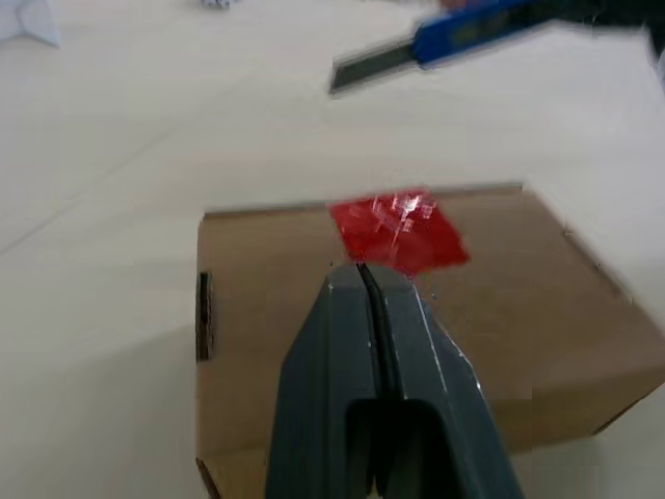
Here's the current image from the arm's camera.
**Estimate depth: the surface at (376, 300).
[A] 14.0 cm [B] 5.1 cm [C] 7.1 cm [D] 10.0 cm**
C

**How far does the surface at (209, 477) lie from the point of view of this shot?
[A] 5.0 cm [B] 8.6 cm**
B

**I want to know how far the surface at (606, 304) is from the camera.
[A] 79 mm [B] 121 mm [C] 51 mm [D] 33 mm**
B

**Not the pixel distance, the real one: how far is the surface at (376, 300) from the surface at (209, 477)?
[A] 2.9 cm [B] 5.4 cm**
B

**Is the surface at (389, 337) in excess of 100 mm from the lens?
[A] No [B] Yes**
A

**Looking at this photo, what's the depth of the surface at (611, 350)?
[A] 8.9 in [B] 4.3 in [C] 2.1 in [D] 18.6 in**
B

